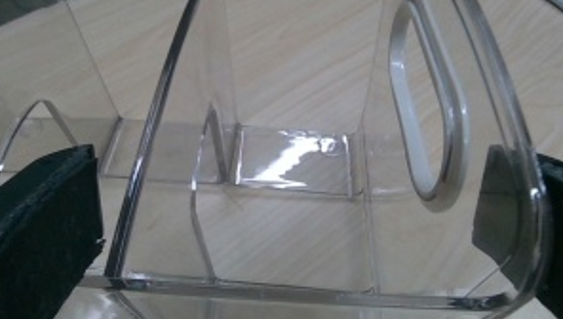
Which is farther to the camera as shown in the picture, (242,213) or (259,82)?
(259,82)

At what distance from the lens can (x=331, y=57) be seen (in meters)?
0.322

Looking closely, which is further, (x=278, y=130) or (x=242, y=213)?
(x=278, y=130)

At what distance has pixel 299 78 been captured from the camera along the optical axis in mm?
307

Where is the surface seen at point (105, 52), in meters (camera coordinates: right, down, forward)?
(-0.145, -0.088, 0.325)

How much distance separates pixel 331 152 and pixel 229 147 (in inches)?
2.57

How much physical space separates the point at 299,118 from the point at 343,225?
0.273 feet

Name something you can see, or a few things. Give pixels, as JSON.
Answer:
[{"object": "clear acrylic organizer", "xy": [309, 190]}]

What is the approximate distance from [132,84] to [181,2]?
0.368 feet

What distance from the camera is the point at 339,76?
309 millimetres

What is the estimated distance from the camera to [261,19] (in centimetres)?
35.1

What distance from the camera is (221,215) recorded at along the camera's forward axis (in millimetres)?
238

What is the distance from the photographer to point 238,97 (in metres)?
0.294

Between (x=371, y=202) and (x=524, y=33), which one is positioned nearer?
(x=371, y=202)

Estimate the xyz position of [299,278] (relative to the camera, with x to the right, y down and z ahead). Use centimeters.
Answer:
(0.9, 6.1, 21.7)

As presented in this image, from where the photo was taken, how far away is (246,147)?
26.8cm

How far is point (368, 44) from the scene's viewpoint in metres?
0.332

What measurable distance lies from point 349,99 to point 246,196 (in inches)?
4.18
